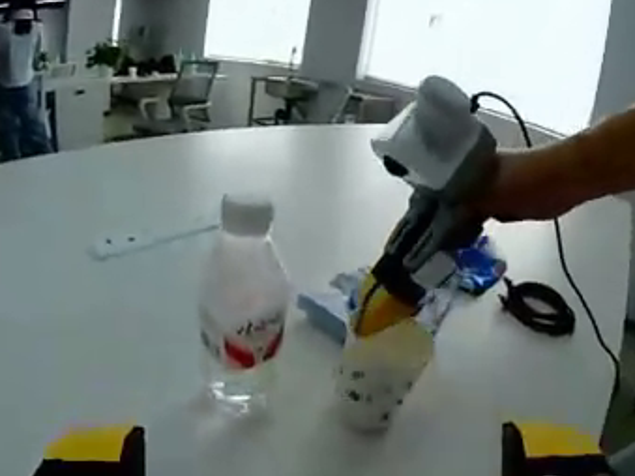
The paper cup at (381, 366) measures 6 centimeters across.
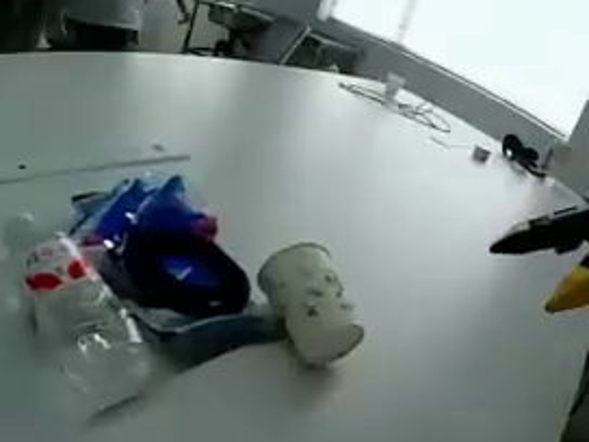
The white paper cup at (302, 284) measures 5 centimeters across.
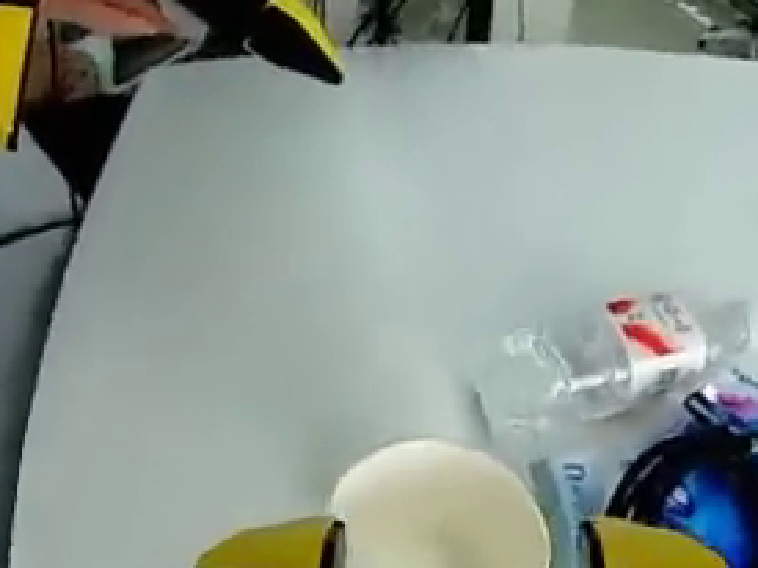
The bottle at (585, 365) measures 5 centimeters across.
